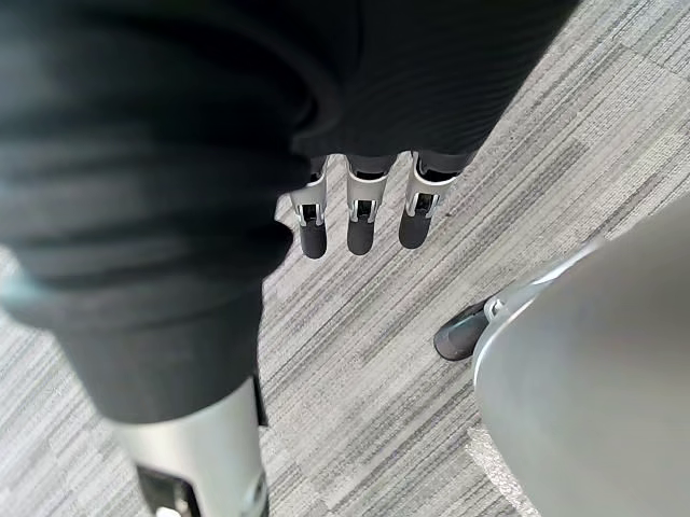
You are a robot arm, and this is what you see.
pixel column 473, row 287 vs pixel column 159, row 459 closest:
pixel column 159, row 459
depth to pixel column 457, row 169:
12.5cm
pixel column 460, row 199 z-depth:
55.7cm
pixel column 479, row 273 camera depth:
53.2cm
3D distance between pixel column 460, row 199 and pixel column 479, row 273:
13.0cm
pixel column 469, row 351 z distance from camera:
51.2cm
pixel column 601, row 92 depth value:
51.9cm
